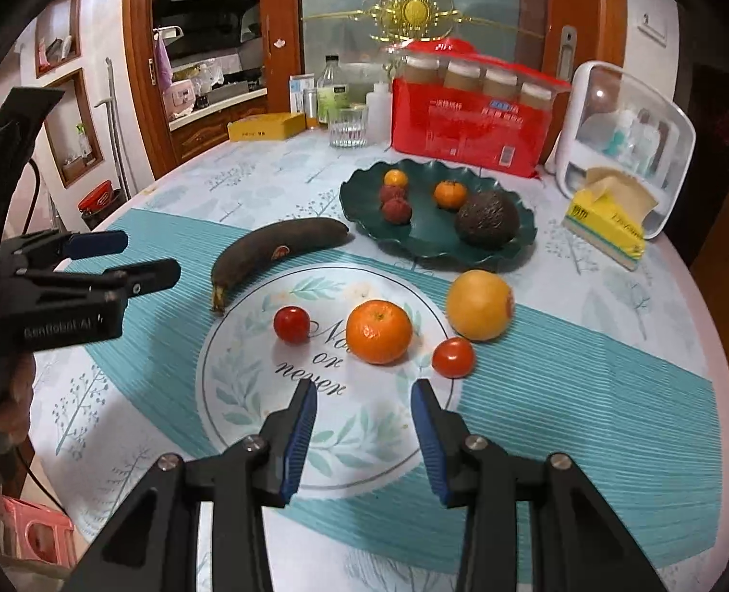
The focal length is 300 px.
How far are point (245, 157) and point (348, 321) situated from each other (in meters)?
0.497

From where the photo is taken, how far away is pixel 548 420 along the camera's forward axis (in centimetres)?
17.0

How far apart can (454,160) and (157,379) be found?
1.804 ft

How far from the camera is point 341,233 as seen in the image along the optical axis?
0.294 metres

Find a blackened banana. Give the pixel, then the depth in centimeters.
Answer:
(276, 254), 27.2 centimeters

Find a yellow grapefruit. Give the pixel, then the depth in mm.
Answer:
(480,305), 194 mm

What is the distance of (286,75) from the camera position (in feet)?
2.041

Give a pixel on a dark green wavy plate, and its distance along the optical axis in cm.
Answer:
(427,244), 29.8 cm

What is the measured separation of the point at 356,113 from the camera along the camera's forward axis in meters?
0.476

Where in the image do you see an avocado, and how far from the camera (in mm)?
(487, 219), 265 mm

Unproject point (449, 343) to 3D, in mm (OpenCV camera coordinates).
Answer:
(58, 32, 193)

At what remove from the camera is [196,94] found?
3.641 feet

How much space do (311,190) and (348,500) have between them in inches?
14.70

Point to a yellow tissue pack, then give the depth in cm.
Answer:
[607,220], 29.4 cm

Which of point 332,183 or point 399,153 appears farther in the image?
point 399,153

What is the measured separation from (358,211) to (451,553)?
1.055 ft

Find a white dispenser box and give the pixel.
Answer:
(626, 138)

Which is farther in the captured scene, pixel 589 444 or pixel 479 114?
pixel 479 114

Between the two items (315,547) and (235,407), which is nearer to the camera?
(315,547)

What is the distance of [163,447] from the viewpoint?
0.499 feet

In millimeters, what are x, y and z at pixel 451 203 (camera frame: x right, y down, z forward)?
(103, -111, 328)

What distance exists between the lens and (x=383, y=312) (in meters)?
0.195

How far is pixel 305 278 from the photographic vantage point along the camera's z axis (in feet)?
0.882
